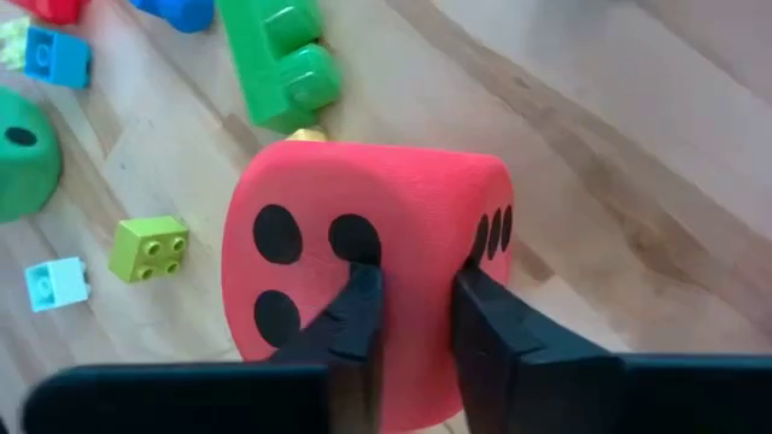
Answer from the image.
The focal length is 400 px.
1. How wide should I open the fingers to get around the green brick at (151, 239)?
It's about 3.7 centimetres across.
